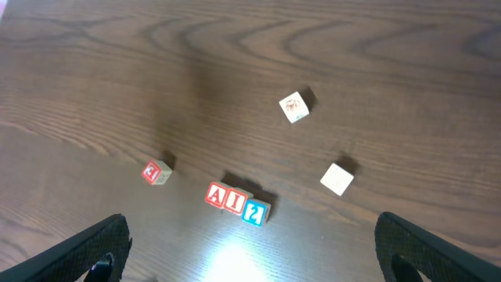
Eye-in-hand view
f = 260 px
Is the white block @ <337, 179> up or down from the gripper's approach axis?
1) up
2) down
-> 2)
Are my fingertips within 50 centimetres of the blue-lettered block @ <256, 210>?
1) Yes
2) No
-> 1)
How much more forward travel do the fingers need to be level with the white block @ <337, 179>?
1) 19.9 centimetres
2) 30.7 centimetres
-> 1)
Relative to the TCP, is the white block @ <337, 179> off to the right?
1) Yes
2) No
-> 1)
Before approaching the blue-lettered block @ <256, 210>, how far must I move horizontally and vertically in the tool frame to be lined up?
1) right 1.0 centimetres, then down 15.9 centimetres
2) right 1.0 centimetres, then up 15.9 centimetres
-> 1)
